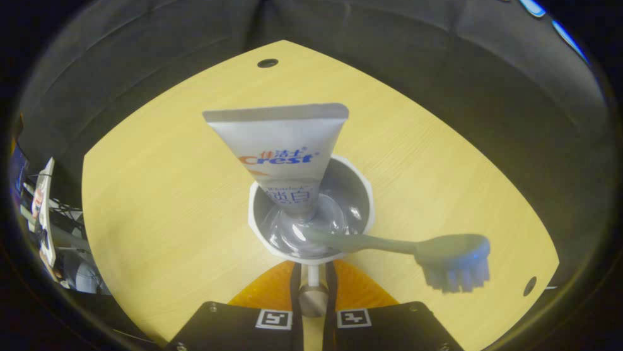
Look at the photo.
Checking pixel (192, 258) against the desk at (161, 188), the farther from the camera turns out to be the desk at (161, 188).
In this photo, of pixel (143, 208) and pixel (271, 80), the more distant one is pixel (271, 80).
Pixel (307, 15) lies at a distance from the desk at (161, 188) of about 26 in.
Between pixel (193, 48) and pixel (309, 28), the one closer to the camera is pixel (309, 28).
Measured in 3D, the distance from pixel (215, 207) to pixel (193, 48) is 38 in.
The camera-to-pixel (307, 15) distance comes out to 17 in.
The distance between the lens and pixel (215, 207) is 9 in.
